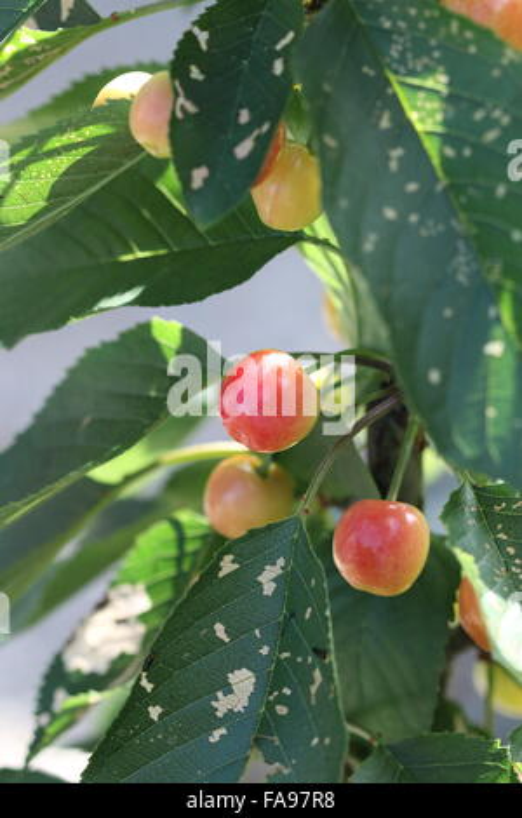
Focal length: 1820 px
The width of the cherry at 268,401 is 2.0 cm.
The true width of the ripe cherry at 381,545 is 1.9 cm.
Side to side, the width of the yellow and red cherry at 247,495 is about 2.1 cm.
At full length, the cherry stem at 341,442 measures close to 3.4 cm.
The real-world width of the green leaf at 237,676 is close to 5.3 cm.
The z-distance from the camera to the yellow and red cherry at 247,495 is 43.0 cm.
